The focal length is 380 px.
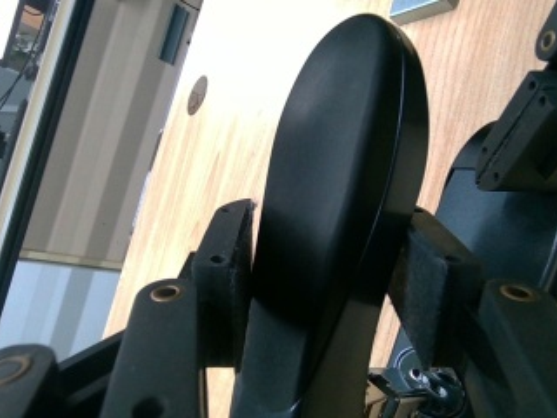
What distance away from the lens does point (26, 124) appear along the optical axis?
124.1cm

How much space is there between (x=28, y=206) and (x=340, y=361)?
1.106 m

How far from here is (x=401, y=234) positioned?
74mm

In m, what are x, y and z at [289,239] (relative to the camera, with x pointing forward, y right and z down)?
(0.076, 0.002, 0.006)

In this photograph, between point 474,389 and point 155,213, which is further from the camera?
point 155,213

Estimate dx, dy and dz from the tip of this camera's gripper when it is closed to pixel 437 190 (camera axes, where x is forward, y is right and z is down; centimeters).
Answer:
(6.5, 6.6, -1.6)

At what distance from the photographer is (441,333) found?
2.82 inches

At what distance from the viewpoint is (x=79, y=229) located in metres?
1.344

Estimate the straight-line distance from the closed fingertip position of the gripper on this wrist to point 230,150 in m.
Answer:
0.251

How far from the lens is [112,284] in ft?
4.596

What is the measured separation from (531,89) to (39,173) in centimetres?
111.5

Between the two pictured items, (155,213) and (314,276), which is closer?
(314,276)

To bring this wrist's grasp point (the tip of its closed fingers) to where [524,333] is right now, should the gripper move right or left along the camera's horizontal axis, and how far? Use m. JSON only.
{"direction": "right", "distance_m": 0.027}

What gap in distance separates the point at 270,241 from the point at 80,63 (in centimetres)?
145.4

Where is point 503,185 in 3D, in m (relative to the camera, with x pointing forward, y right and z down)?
(0.120, 0.072, -0.008)

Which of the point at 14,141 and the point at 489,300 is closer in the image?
the point at 489,300

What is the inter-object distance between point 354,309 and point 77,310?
1.505 m

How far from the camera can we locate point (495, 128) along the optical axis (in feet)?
0.399

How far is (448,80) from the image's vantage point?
18.7cm

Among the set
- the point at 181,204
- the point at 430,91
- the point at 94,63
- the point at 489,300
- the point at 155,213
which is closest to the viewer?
the point at 489,300

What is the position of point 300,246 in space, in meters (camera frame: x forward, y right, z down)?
(0.073, 0.004, 0.007)

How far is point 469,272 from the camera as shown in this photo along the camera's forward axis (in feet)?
0.221

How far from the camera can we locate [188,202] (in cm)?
40.0

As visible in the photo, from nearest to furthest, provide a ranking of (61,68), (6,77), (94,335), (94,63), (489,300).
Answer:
(489,300)
(61,68)
(94,63)
(94,335)
(6,77)

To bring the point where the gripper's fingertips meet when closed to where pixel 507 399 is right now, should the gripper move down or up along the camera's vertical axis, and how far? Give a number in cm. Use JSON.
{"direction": "down", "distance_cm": 2.1}

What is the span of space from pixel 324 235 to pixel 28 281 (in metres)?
1.452

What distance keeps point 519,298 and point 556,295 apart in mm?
83
